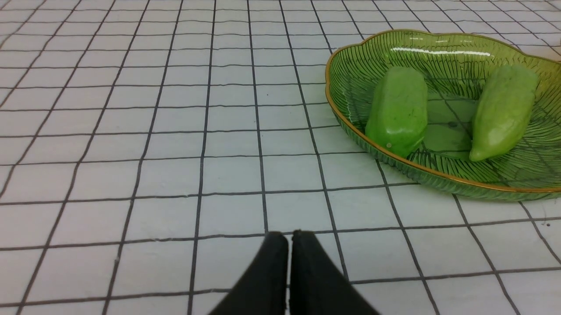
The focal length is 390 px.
[request] What is the depth separation between the cucumbers at column 398, row 110 and the spot at column 349, row 81, the farther of the two? Report lengths in centimetres. A rough figure will do.
[reply] 9 centimeters
[request] Could you check which is nearer to the camera, the spot at column 83, row 41 or the spot at column 24, row 80?
[reply] the spot at column 24, row 80
[request] Tell me if the green plate at column 350, row 70 is beyond 23 centimeters from the camera. Yes or no?
[reply] yes
[request] The spot at column 315, row 126 nearer to the lens than the spot at column 106, row 166? Yes or no?
[reply] no
